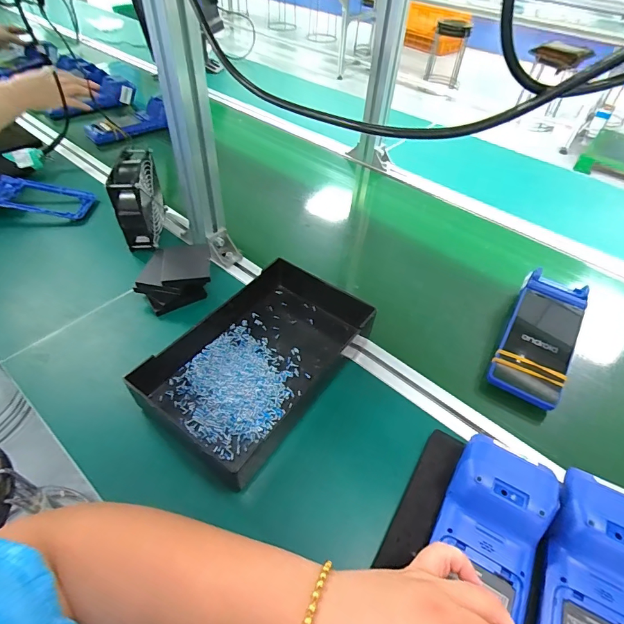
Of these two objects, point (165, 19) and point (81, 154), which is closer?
point (165, 19)

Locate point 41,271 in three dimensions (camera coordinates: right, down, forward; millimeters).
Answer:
(-537, -80, 777)

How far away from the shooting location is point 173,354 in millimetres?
444

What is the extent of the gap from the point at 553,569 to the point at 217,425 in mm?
332

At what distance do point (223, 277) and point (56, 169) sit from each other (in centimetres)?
52.0

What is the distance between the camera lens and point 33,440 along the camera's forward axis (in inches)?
44.98

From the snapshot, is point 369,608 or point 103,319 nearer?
point 369,608

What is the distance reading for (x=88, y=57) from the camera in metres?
1.397

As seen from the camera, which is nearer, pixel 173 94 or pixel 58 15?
pixel 173 94

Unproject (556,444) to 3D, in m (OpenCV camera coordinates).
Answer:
(0.281, 0.152, 0.449)

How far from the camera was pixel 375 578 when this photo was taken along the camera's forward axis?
0.278 m

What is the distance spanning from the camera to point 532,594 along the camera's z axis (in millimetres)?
320

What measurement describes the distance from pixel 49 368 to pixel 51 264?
1.218 feet

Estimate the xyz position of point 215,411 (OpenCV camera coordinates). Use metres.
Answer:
(-0.107, 0.109, 0.432)

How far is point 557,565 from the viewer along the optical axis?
1.083 feet

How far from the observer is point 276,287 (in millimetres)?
557

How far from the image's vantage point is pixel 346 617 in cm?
25.3

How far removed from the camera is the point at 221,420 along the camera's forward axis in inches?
16.79

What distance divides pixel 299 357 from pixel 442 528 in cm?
23.6

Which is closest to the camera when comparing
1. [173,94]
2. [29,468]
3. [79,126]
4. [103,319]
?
[173,94]

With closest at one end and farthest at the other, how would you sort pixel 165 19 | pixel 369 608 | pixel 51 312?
pixel 369 608, pixel 165 19, pixel 51 312

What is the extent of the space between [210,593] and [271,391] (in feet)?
0.685

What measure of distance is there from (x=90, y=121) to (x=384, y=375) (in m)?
0.847
